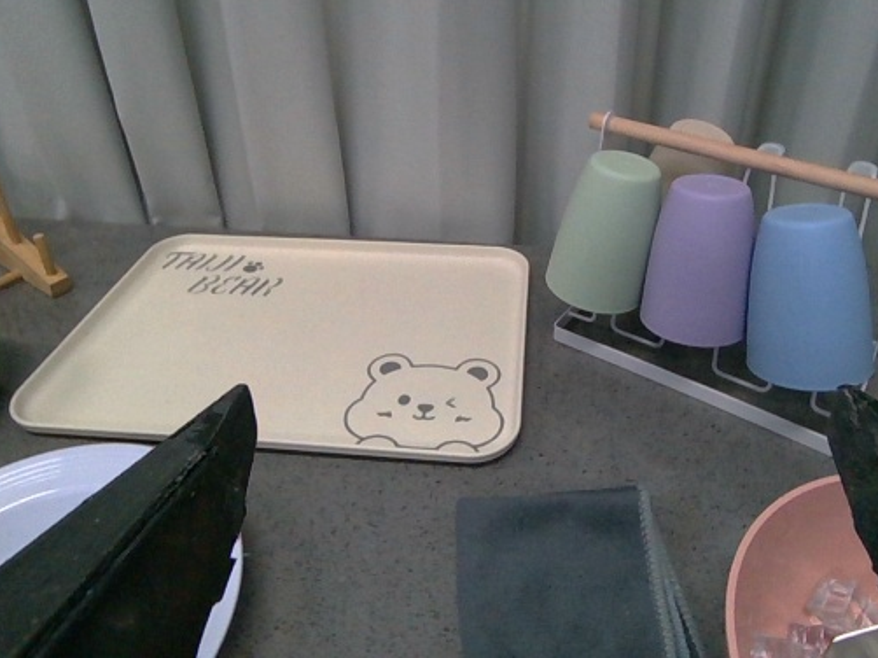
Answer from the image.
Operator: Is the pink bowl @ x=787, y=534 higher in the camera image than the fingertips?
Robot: no
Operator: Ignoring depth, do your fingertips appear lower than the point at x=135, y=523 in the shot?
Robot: no
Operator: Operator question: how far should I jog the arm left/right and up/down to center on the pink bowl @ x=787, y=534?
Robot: right: 144 mm, then down: 217 mm
